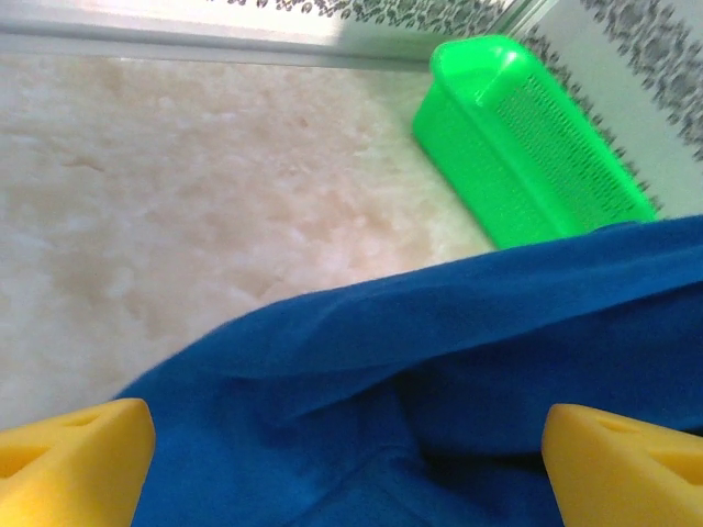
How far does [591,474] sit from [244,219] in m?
0.351

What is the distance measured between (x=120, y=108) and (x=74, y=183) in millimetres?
90

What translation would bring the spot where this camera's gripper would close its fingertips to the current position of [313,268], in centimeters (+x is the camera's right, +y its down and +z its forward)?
(-2.9, -3.3, 31.1)

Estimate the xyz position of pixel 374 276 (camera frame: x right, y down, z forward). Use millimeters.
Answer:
(30, 9, 435)

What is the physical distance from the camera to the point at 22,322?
0.277 meters

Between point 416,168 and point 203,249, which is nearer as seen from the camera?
point 203,249

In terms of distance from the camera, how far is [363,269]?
0.433 m

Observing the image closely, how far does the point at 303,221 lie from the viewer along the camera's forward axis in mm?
422

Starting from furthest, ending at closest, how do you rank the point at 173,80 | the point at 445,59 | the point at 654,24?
the point at 654,24 > the point at 445,59 > the point at 173,80

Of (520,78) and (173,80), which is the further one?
(520,78)

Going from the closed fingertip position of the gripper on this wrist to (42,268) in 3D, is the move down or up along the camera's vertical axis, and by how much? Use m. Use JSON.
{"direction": "up", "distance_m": 0.033}

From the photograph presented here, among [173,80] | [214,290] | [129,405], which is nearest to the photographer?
[129,405]

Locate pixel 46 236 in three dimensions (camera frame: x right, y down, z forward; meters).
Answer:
(-0.212, -0.022, 0.305)

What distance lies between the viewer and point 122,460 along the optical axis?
0.272 feet

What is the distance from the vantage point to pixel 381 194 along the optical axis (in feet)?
1.609

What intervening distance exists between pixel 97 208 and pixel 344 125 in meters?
0.289

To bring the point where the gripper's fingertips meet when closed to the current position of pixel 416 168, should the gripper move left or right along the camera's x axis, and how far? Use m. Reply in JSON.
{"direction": "right", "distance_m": 0.091}

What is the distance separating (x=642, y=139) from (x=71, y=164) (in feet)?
2.287

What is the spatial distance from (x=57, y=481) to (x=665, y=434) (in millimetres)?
101

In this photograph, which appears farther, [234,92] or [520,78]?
[520,78]

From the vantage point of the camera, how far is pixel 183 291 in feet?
1.105

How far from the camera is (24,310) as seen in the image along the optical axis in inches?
11.03

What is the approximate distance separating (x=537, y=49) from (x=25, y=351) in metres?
0.768

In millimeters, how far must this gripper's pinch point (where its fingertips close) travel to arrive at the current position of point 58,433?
54

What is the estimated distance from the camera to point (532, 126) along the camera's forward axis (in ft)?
2.154

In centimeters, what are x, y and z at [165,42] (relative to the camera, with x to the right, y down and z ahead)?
(-18.1, -22.8, 43.4)

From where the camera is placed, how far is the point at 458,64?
54.3 centimetres
